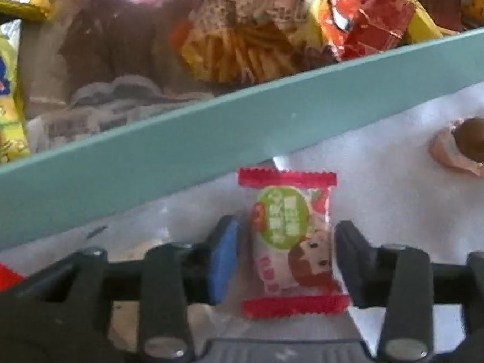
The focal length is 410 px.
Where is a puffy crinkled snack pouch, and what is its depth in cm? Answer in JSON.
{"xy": [290, 222], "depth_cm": 15.0}
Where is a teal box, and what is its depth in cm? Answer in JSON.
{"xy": [66, 187], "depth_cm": 12.9}
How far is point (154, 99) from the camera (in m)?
0.17
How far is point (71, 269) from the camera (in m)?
0.08
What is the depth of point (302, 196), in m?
0.15
